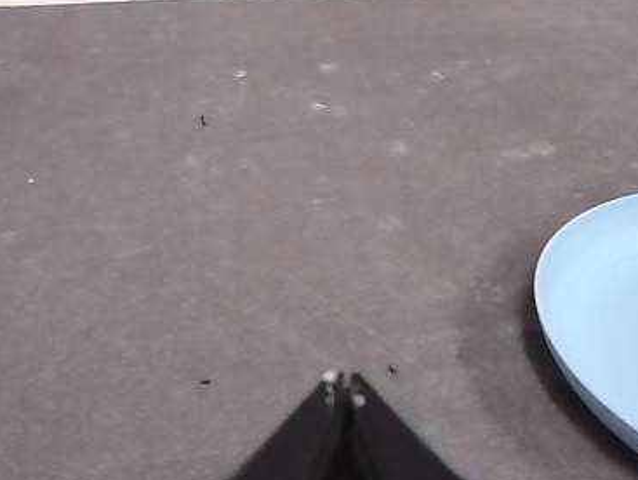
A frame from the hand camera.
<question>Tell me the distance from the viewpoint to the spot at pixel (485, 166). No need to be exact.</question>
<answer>I'd say 46 cm.</answer>
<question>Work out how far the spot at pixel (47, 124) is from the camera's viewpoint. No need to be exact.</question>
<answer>51 cm from the camera.</answer>
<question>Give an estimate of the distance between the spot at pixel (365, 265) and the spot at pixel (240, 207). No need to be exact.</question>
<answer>~8 cm</answer>
